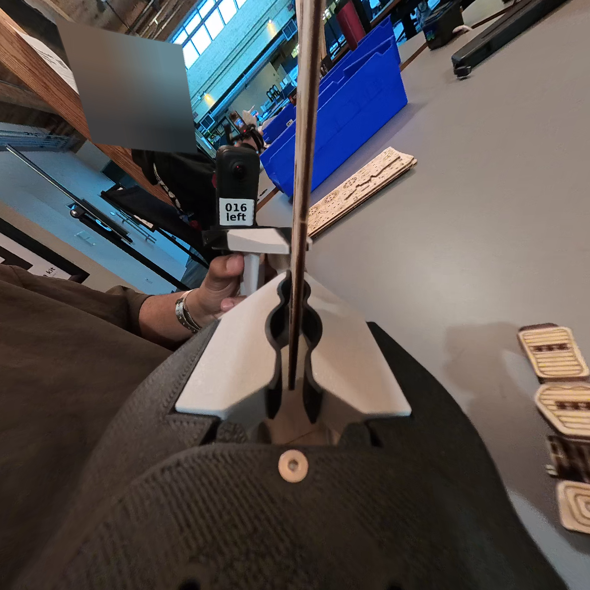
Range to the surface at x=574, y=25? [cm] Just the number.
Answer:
27.8
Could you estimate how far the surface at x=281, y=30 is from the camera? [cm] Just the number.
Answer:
489.1
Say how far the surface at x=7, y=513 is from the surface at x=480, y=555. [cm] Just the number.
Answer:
24.2
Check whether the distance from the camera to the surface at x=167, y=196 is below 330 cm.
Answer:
yes
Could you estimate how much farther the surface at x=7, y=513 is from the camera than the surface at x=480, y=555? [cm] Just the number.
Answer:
10.6
